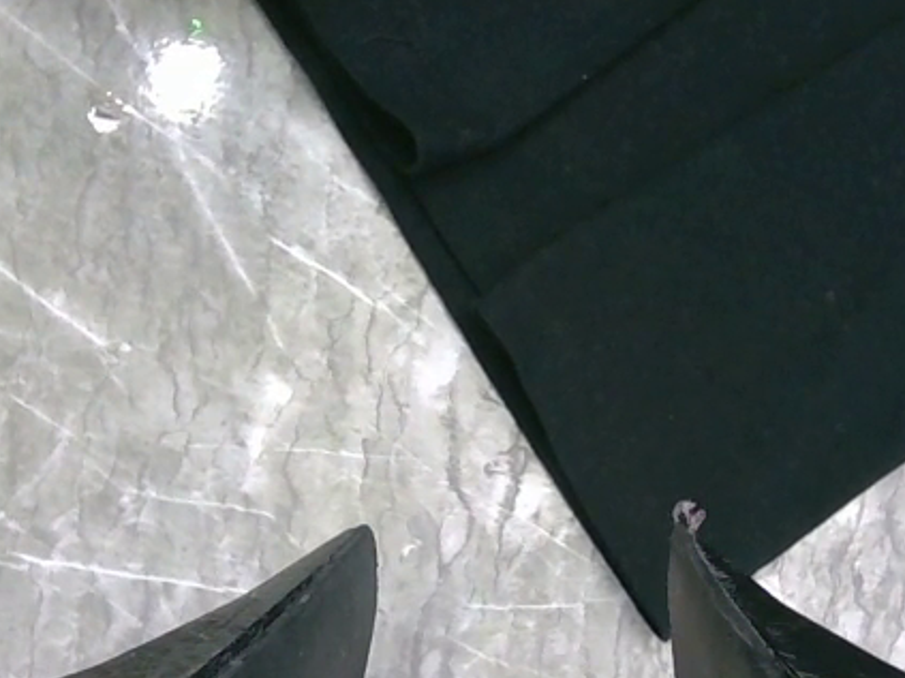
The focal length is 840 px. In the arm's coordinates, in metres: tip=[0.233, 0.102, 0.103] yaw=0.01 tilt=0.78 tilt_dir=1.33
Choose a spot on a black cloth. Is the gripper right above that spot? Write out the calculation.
Black cloth: pixel (747, 204)
Going straight down, the gripper lands at: (452, 470)
Gap right in the picture ≈ 0.088 m
Gap up in the picture ≈ 0.077 m
Picture right, in the arm's axes = (cos(yaw), sin(yaw)) = (cos(0.01), sin(0.01)) = (1.000, 0.010)
Picture up, in the arm's axes = (-sin(yaw), cos(yaw)) = (-0.010, 1.000)
Move = gap right · picture right + gap up · picture up = 0.088 · (1.000, 0.010) + 0.077 · (-0.010, 1.000) = (0.087, 0.078) m
New position = tip + move = (0.233, 0.102) + (0.087, 0.078) = (0.320, 0.180) m
Length of the move = √(0.087² + 0.078²) = 0.117 m
Lined up (within 0.02 m)? 0.117 ≥ 0.02, so no
